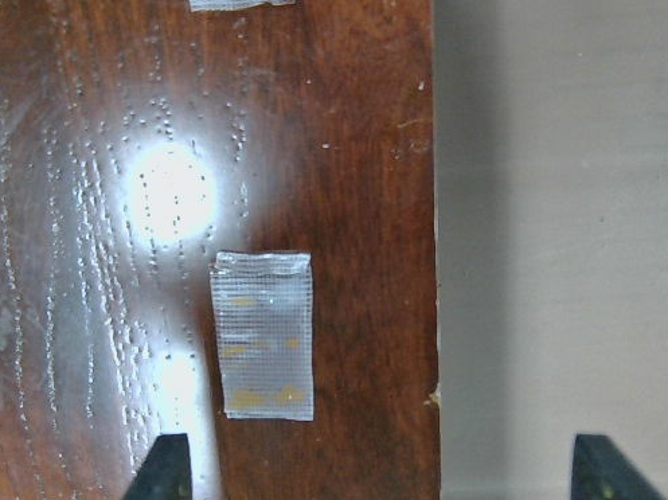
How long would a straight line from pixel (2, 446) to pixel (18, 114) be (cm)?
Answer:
Around 12.2 centimeters
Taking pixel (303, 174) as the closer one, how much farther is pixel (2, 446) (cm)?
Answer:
Around 3.1 centimeters
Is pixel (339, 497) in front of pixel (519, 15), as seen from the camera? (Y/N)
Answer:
Y
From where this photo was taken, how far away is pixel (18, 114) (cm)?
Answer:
Around 19.6 centimeters
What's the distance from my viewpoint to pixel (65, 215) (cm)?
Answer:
Around 20.5 centimeters
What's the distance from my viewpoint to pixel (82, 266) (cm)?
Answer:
Around 21.0 centimeters
